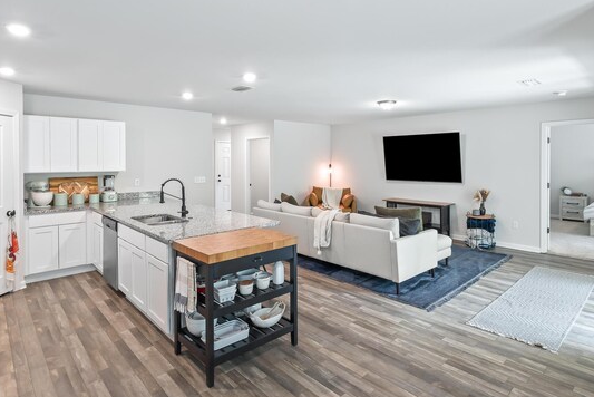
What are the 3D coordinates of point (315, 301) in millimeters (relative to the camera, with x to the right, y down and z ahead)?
(196, 1071, 3828)

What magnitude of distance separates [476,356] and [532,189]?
13.5 feet

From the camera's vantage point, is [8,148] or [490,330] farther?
[8,148]

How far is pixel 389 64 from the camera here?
3430mm

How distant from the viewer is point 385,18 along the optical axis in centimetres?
238

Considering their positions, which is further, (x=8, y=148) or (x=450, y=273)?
(x=450, y=273)

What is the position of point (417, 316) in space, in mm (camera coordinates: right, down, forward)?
(1140, 1114, 3508)

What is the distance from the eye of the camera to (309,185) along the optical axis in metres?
8.39

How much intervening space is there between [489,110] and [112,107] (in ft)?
19.7

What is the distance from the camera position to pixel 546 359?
2.77m

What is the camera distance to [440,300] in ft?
12.7

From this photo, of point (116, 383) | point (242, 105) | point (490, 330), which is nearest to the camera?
point (116, 383)

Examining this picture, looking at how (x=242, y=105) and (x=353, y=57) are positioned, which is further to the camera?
(x=242, y=105)

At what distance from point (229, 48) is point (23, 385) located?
109 inches

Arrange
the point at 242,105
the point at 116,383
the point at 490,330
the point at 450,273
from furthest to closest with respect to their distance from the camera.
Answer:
the point at 242,105
the point at 450,273
the point at 490,330
the point at 116,383

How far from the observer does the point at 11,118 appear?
3.96m

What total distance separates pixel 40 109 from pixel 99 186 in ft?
3.99

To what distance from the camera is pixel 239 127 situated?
8654 millimetres

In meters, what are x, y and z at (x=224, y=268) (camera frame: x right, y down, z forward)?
(-0.49, 0.47, 2.46)

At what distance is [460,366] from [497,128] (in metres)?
4.76

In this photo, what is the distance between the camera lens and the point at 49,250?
4.34 meters

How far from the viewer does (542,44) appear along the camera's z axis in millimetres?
2908

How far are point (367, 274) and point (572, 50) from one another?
3.06 metres
